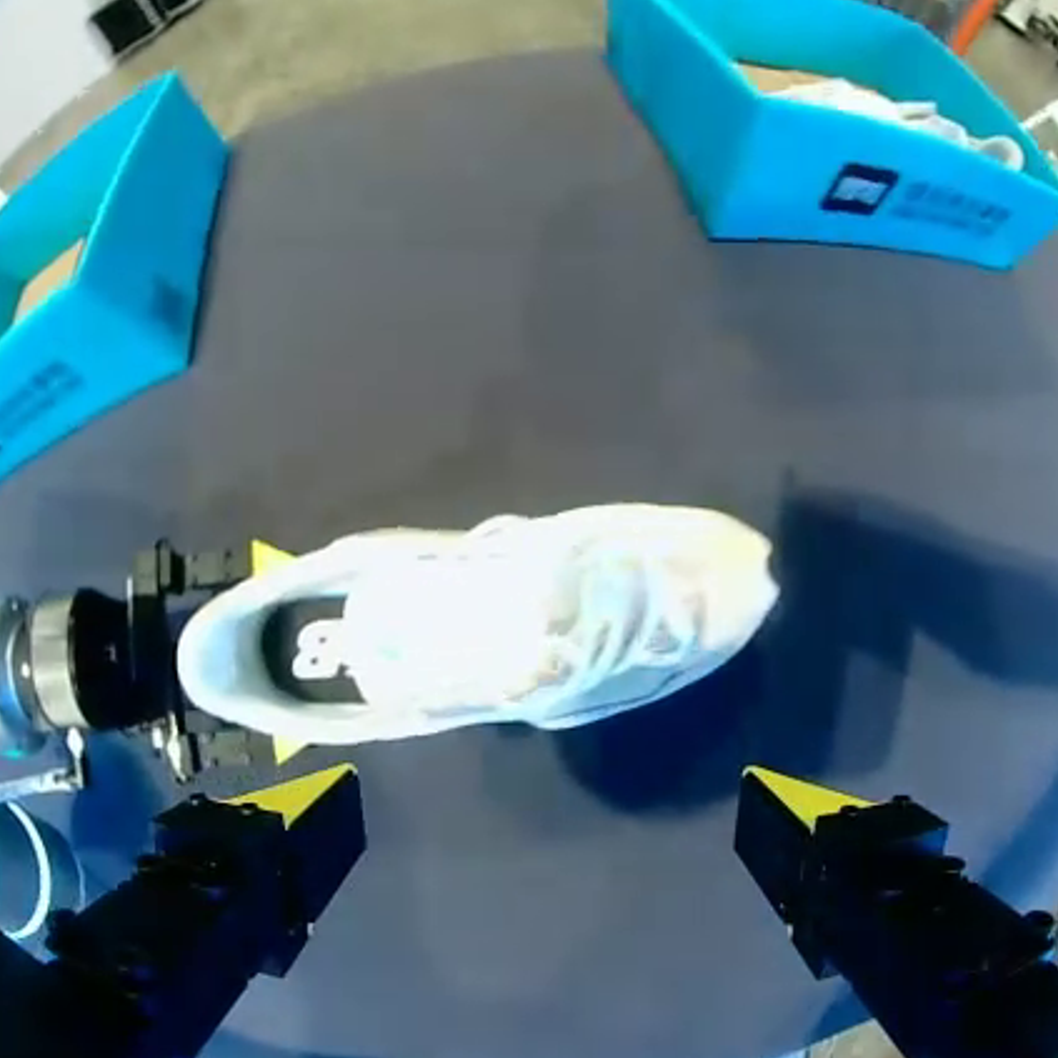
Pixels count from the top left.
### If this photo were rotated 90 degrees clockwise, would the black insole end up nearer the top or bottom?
top

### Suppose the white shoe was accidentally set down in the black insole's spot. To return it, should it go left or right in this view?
right

